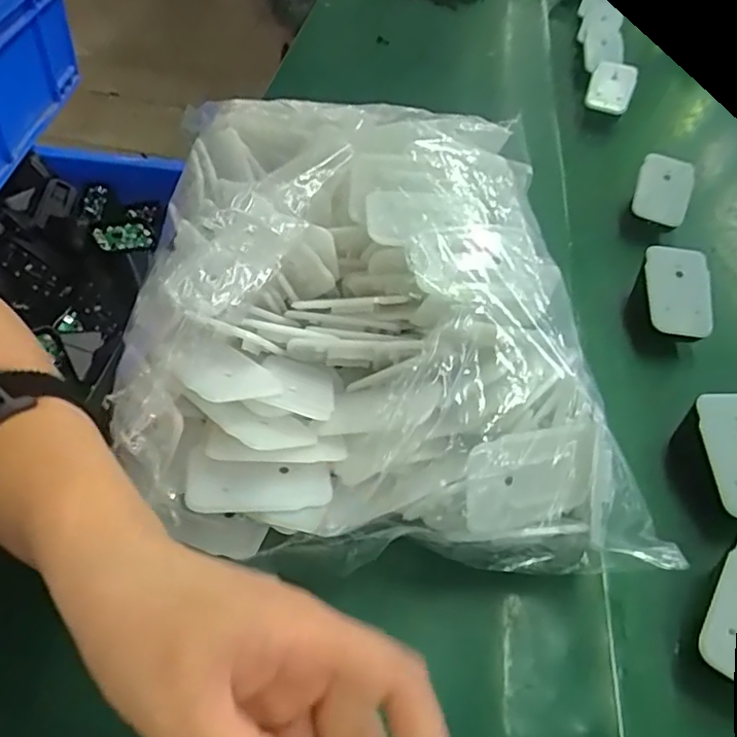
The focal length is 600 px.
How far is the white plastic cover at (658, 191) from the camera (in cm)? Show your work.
Opposite edges: (672, 157), (653, 223)
Actual size ≈ 5.6 cm
Size in pixels = √((672 - 653)² + (223 - 157)²) = 69 px
Distance = focal length × actual size / size in pixels = 600 × 5.6 / 69 = 48.7 cm
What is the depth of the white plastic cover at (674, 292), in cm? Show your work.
Opposite edges: (678, 248), (679, 337)
Actual size ≈ 6.1 cm
Size in pixels = √((679 - 678)² + (337 - 248)²) = 89 px
Distance = focal length × actual size / size in pixels = 600 × 6.1 / 89 = 41.1 cm
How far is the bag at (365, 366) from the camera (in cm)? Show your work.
Opposite edges: (113, 446), (620, 446)
Actual size ≈ 28.2 cm
Size in pixels = 620 - 113 = 507 px
Distance = focal length × actual size / size in pixels = 600 × 28.2 / 507 = 33.4 cm
